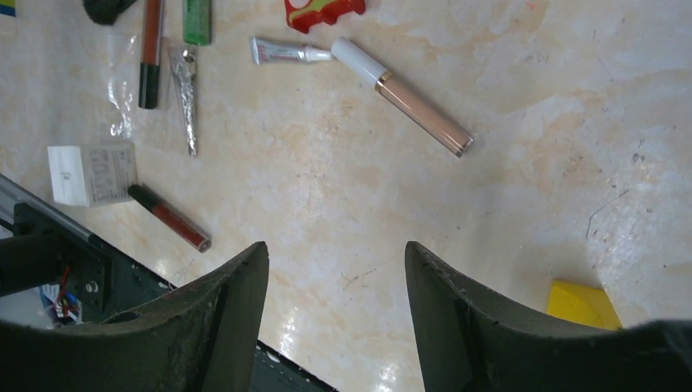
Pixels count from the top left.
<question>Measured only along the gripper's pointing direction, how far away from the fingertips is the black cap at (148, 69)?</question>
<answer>7.9 inches</answer>
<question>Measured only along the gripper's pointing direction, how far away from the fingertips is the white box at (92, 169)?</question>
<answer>5.5 inches</answer>
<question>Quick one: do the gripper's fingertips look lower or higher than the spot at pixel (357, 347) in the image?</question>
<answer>higher</answer>
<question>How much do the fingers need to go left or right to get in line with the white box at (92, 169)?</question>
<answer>8.7 inches left</answer>
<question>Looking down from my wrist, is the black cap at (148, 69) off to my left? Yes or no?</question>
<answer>yes</answer>
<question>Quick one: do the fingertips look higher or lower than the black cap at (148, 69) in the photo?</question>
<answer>lower</answer>
